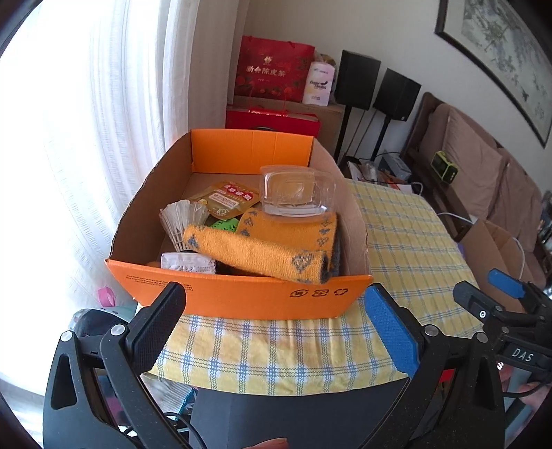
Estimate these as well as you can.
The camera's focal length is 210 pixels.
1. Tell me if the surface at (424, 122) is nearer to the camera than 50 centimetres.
No.
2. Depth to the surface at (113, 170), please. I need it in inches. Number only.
11.6
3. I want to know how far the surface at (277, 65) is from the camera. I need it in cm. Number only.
52.8
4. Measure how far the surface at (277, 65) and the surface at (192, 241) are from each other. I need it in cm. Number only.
61.4
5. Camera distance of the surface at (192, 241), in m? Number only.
0.178
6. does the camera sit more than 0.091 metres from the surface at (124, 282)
Yes.
